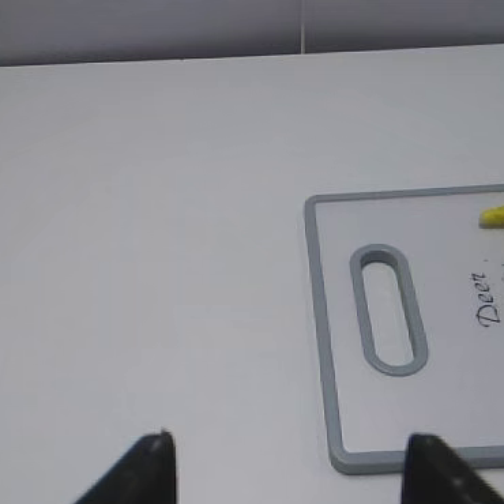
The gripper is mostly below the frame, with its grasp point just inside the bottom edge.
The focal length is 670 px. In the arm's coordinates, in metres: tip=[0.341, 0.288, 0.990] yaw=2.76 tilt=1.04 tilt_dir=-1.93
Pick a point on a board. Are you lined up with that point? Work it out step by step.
Board: pixel (435, 401)
Spot straight below the gripper: below the image
Offset right in the image ~ 0.083 m
Offset up in the image ~ 0.156 m
Image right, in the arm's axes = (cos(yaw), sin(yaw)) = (cos(2.76), sin(2.76)) = (-0.928, 0.372)
Image up, in the arm's axes = (-sin(yaw), cos(yaw)) = (-0.372, -0.928)
Move = offset right * image right + offset up * image up = 0.083 * (-0.928, 0.372) + 0.156 * (-0.372, -0.928) = (-0.135, -0.114) m
Target = tip + move = (0.341, 0.288) + (-0.135, -0.114) = (0.206, 0.174) m
Distance to move = sqrt((-0.135)**2 + (-0.114)**2) = 0.177 m
Lined up (within 0.02 m)? 0.177 >= 0.02, so no
